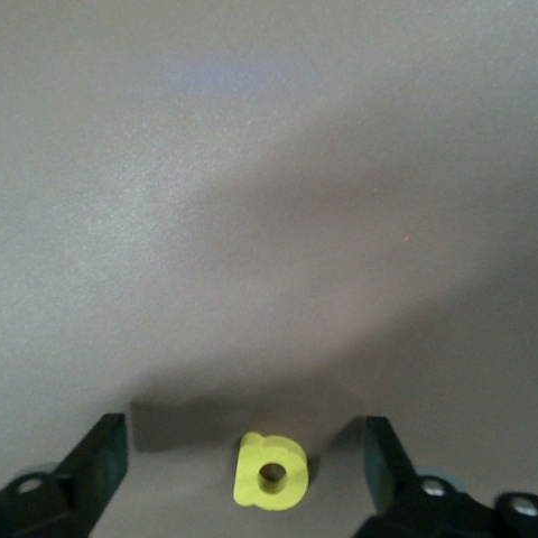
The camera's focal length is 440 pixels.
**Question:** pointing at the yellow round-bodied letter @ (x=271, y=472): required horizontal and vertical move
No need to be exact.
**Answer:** Right: 0.01 m / down: 0.01 m.

